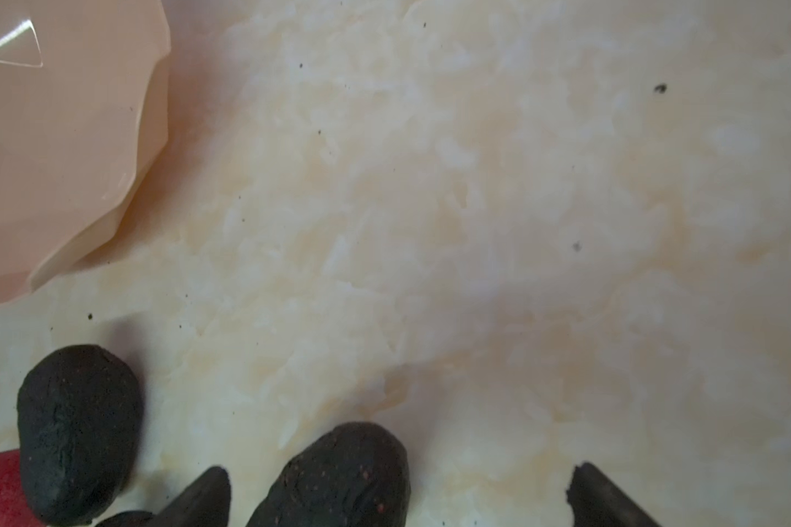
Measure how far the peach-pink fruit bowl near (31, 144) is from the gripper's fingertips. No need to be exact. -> 384 millimetres
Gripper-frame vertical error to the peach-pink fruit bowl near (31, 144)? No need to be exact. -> up 41 millimetres
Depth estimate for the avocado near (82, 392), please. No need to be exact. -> 202 millimetres
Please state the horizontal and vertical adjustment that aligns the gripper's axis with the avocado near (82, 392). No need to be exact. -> left 169 millimetres; down 58 millimetres
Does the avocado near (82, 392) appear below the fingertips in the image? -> no
